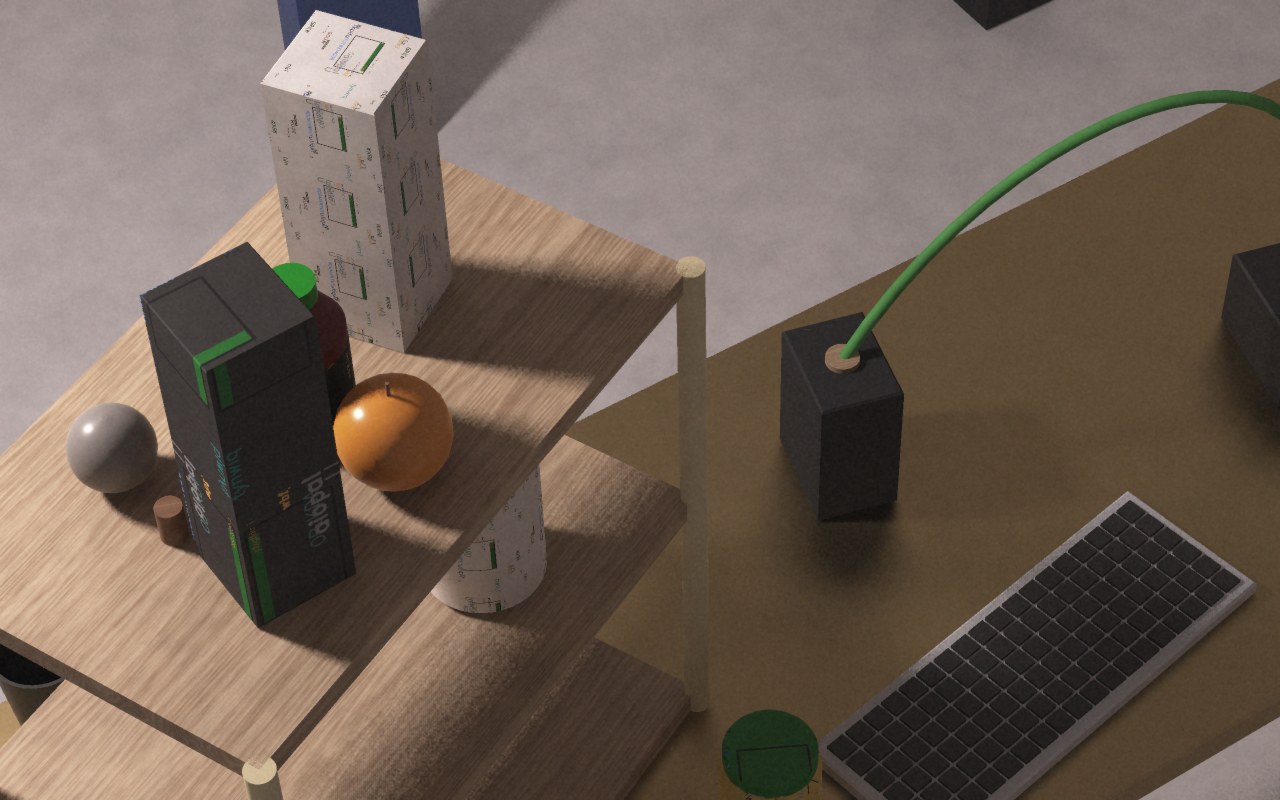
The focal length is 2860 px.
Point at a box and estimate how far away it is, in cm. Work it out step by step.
Pixel: (361, 173)
Edges: (278, 190), (441, 173)
Span in the image = √((441 - 278)² + (190 - 173)²) = 164 px
Physical span ≈ 10.0 cm
Distance from the camera = focal length × physical span / span in the image = 2860 × 10.0 / 164 = 174.4 cm
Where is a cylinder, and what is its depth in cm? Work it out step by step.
Pixel: (171, 520)
Edges: (165, 496), (176, 544)
Span in the image = √((176 - 165)² + (544 - 496)²) = 49 px
Physical span ≈ 3.0 cm
Distance from the camera = focal length × physical span / span in the image = 2860 × 3.0 / 49 = 175.1 cm
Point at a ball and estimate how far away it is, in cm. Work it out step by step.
Pixel: (111, 447)
Edges: (66, 447), (157, 447)
Span in the image = 157 - 66 = 91 px
Physical span ≈ 5.2 cm
Distance from the camera = focal length × physical span / span in the image = 2860 × 5.2 / 91 = 163.4 cm
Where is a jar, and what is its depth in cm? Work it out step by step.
Pixel: (769, 759)
Edges: (719, 755), (820, 755)
Span in the image = 820 - 719 = 101 px
Physical span ≈ 7.1 cm
Distance from the camera = focal length × physical span / span in the image = 2860 × 7.1 / 101 = 201.0 cm
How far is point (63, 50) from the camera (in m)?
3.821
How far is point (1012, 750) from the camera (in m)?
2.097
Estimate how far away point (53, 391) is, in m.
3.411
